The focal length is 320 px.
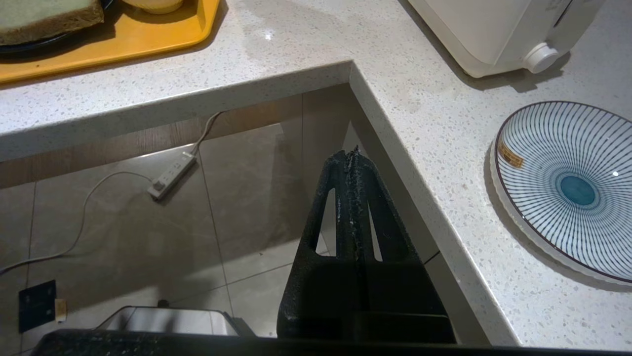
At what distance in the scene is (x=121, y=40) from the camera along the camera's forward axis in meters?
0.378

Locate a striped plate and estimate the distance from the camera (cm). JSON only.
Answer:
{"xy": [568, 188], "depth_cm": 30.1}

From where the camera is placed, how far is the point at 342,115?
540 millimetres

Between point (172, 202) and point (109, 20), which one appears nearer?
point (109, 20)

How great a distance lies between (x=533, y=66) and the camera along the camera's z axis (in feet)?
1.104

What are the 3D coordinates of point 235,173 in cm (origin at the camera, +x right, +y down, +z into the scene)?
(-32.7, -1.9, 126.8)

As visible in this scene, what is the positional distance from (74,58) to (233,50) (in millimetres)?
177

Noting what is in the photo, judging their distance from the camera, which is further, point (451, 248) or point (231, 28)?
point (231, 28)

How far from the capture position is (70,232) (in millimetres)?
1108

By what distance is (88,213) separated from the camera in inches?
45.11

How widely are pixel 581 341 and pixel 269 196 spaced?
105.4 cm

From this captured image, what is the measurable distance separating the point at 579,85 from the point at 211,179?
1.138 m

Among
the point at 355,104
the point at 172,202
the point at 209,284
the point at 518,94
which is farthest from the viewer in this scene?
the point at 172,202

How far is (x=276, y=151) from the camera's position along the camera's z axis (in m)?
1.329

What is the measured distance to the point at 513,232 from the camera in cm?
28.5

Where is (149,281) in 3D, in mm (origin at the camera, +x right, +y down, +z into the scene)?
(-554, 340, 1043)

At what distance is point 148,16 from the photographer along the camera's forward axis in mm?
402

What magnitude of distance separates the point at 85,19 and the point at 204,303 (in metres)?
0.895
